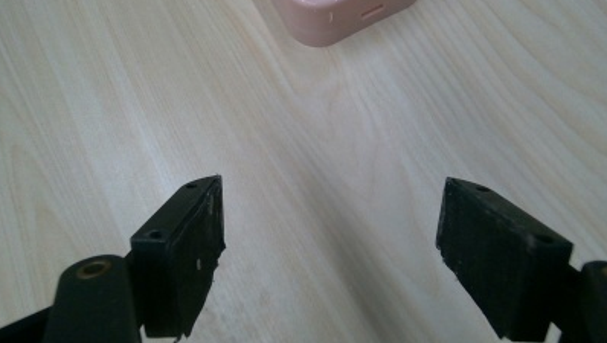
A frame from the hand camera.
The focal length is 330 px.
Q: between the dish seen at [342, 12] and the surface at [209, 234] which is further from camera
A: The dish seen at [342, 12].
Q: Is the surface at [188, 197] farther from the camera than the surface at [154, 5], or is it the other way around?
A: The surface at [154, 5].
Q: The surface at [8, 51] is it farther from camera than the surface at [220, 185]? Return a boolean.
A: True
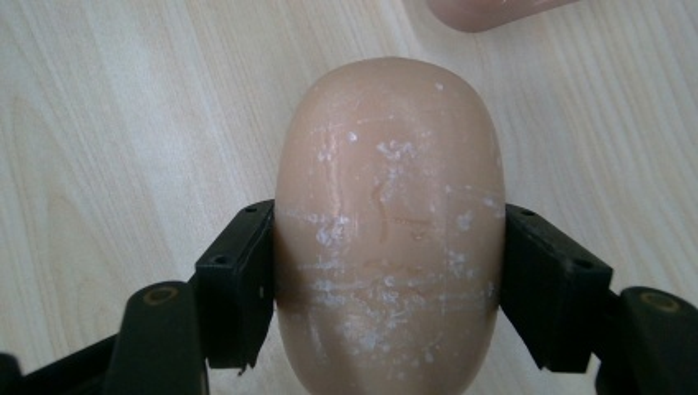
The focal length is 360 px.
Q: between the surface at [130, 292] and the surface at [313, 144] which is further from camera
A: The surface at [130, 292].
Q: The surface at [152, 66] is it farther from camera than the surface at [395, 242]? Return a boolean.
A: True
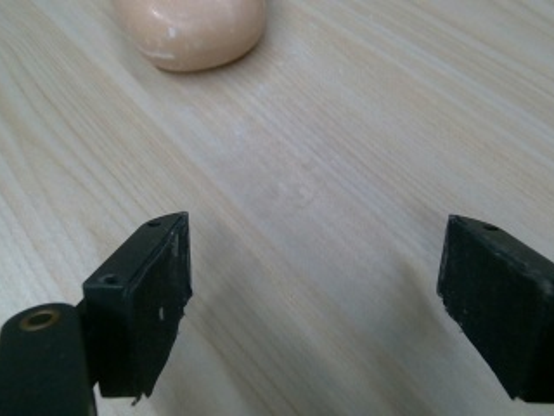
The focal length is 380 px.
Q: The surface at [276, 397] is it farther from camera than the peach oval soap bar seen at [194, 30]? Return a boolean.
A: False
